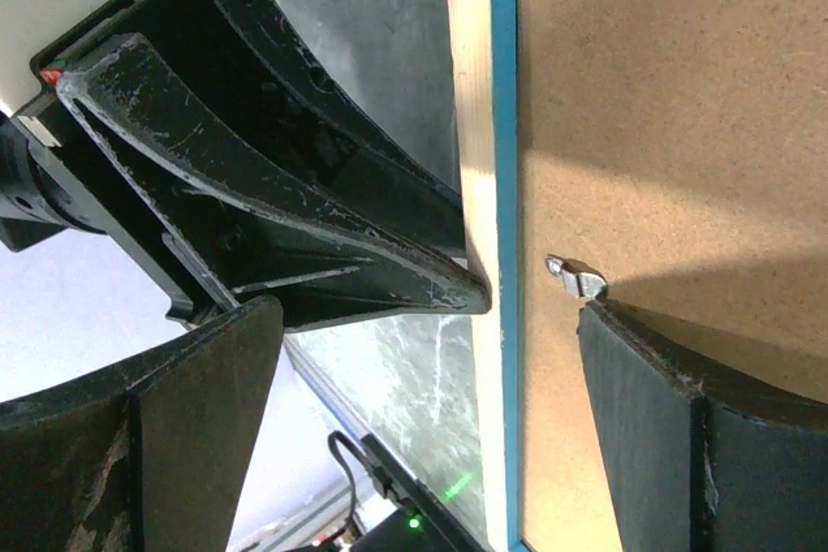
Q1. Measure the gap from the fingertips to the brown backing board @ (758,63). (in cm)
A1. The gap from the gripper tips to the brown backing board @ (758,63) is around 9.4 cm.

